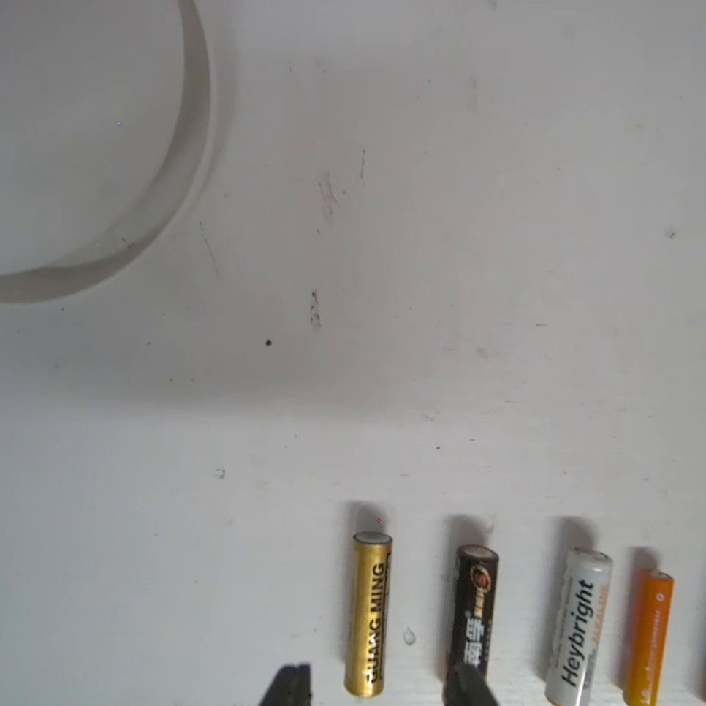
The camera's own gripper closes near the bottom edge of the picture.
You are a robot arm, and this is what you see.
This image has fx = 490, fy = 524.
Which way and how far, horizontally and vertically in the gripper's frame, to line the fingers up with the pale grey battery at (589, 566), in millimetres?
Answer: 67 millimetres to the right and 27 millimetres down
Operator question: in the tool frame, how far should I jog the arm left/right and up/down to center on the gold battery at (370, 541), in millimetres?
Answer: 4 millimetres to the left and 21 millimetres down
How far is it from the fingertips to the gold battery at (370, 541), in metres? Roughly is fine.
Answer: 0.07 metres
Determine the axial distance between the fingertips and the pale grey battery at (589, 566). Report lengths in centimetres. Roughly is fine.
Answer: 6 centimetres
